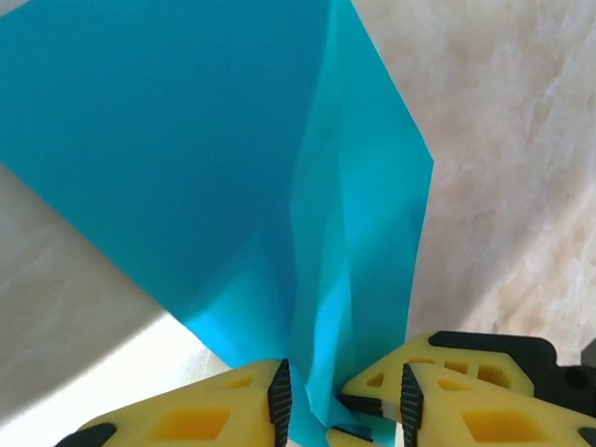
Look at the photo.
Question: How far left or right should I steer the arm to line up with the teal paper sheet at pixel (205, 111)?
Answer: Left 3.4 centimeters.

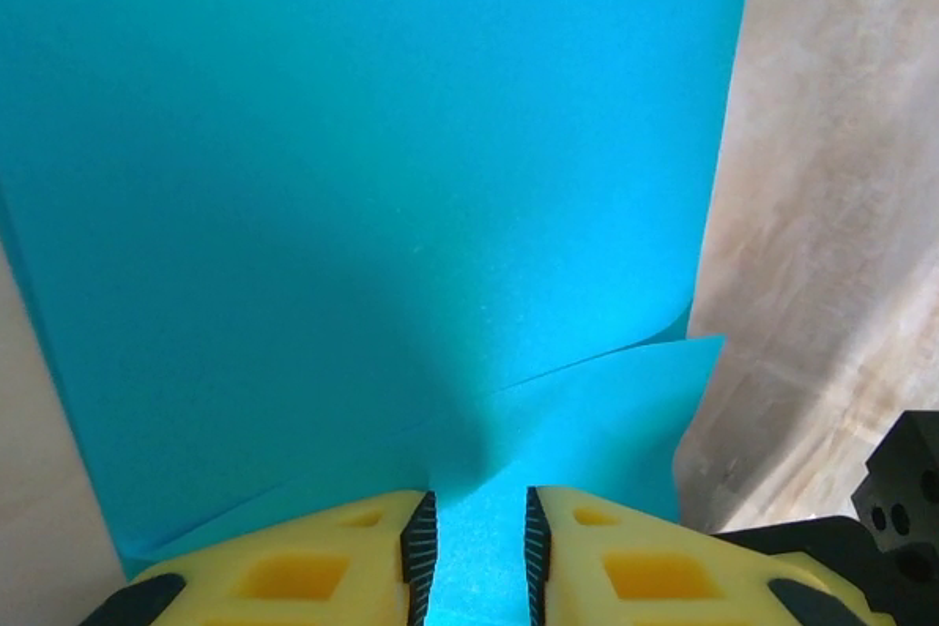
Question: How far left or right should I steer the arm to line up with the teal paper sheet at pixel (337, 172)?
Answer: Left 1.5 centimeters.

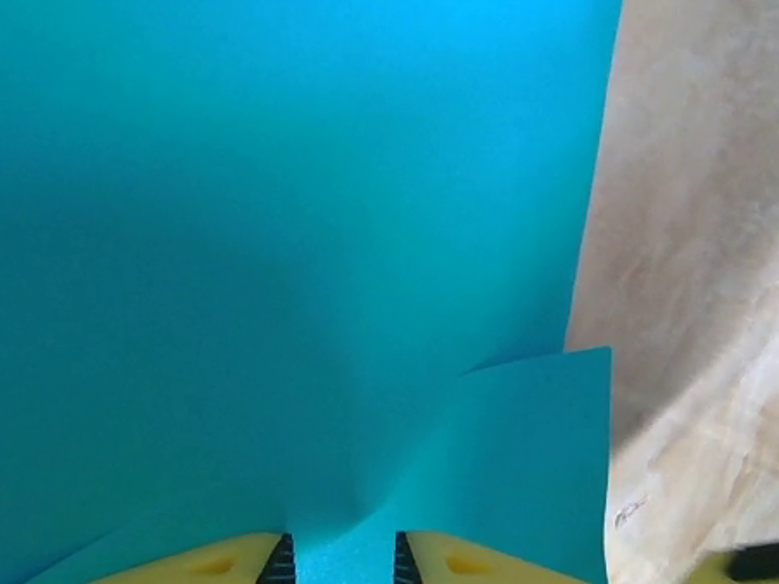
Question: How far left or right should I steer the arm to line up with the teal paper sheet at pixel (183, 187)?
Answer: Left 1.6 centimeters.

